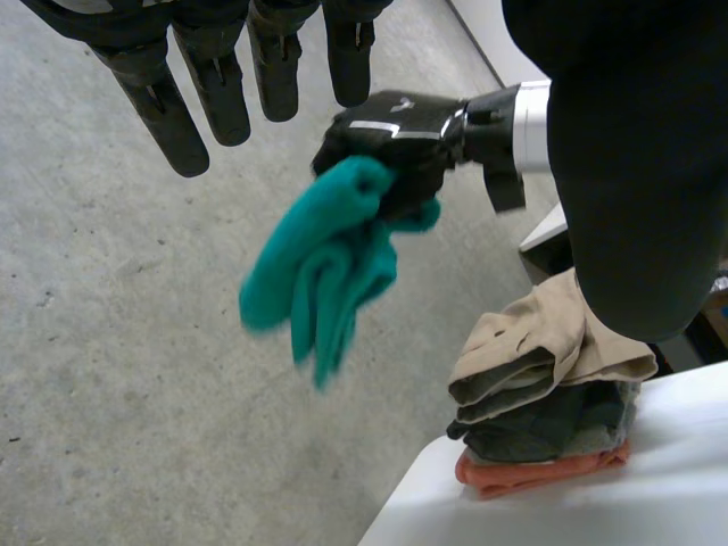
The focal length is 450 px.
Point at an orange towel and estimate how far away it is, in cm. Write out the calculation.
Position in the image: (496, 480)
Opposite edges: (456, 475), (619, 467)
Apparent size = √((619 - 456)² + (475 - 467)²) = 163 px
Real size ≈ 21.5 cm
Distance = focal length · real size / apparent size = 450 · 21.5 / 163 = 59.4 cm
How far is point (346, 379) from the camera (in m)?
0.871
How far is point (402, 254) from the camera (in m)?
1.180
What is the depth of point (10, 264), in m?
0.572
